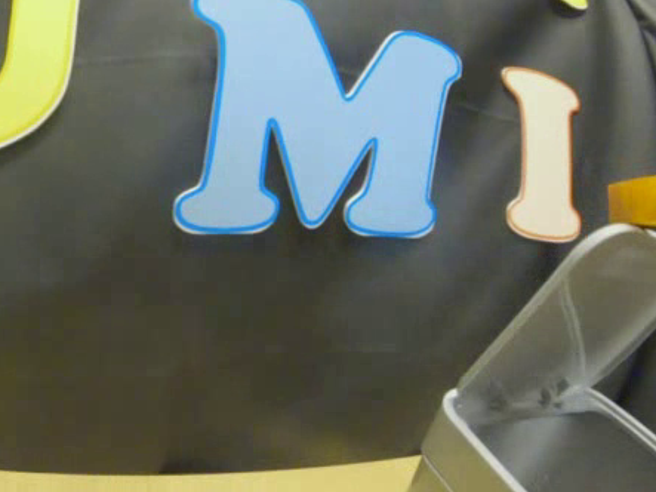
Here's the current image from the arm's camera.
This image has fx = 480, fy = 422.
**Less than 250 millimeters between the lens and the spot at x=168, y=449?**
no

**the depth at the spot at x=283, y=3? Measure in mm.**
497 millimeters

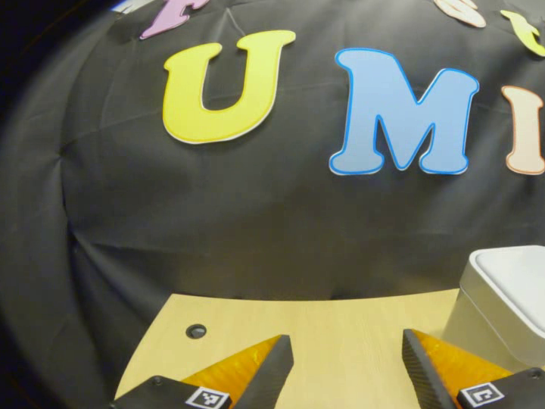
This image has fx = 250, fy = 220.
**Less than 400 millimeters between the lens and the spot at x=143, y=304?**
no

**the depth at the spot at x=355, y=361? Measure in mm.**
413 millimeters

